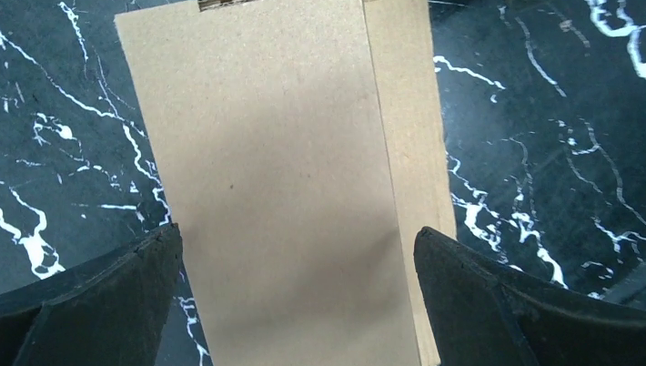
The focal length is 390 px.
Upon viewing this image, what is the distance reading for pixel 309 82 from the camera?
0.151m

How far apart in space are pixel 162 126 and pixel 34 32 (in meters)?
0.096

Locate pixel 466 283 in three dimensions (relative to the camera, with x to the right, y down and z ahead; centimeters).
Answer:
(3.7, 2.6, 10.4)

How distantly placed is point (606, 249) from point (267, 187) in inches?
9.12

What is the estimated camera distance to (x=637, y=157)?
249 mm

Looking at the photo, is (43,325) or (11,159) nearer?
(43,325)

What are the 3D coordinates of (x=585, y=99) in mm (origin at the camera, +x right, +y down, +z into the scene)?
(153, -49, 236)

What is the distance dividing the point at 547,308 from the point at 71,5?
218 mm

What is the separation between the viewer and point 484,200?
0.773 ft

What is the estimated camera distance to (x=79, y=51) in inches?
7.15

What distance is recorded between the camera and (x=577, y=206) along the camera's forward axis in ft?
0.814

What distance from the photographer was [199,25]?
0.140 metres

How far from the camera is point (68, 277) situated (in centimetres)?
8.9

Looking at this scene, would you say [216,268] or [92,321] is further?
[216,268]

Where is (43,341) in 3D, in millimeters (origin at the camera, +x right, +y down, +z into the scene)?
(-50, 29, 67)

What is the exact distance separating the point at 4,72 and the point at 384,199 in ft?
0.611

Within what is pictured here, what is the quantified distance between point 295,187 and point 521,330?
0.096 meters

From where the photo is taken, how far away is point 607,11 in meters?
0.227

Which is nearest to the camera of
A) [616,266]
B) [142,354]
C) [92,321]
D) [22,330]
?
[22,330]

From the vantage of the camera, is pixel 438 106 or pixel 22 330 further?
pixel 438 106

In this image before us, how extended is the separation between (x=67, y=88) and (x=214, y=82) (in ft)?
0.304

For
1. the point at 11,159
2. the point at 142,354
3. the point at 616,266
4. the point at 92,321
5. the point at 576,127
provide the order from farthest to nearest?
the point at 616,266
the point at 576,127
the point at 11,159
the point at 142,354
the point at 92,321

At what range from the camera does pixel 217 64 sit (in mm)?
144
